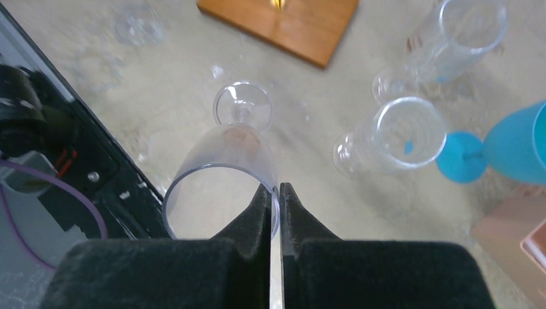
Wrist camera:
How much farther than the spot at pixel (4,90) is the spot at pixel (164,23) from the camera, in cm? 14.6
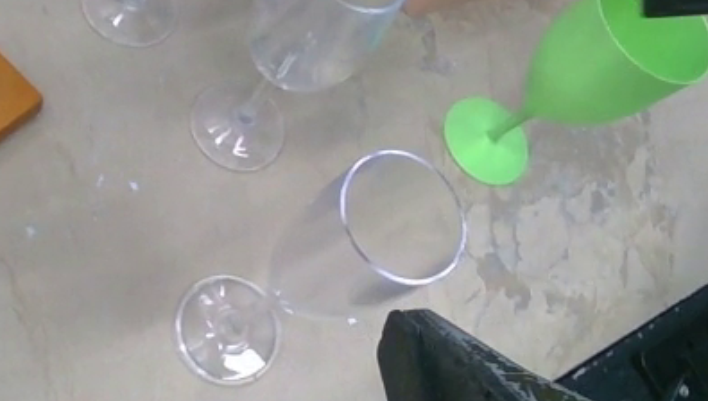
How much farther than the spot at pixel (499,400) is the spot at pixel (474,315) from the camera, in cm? 44.6
